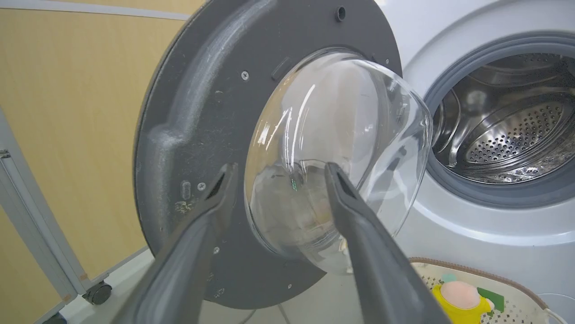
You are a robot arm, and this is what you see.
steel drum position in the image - (516, 134)
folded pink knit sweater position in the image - not in view
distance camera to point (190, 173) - 19.6cm
